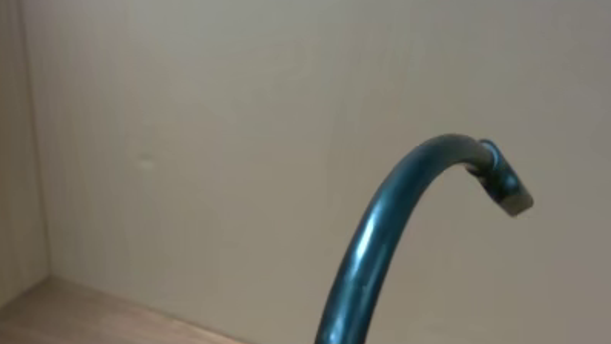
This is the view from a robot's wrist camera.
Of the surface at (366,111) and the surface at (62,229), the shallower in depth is the surface at (366,111).
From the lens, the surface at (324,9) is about 52 cm away.
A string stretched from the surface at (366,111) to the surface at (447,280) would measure 22 cm.
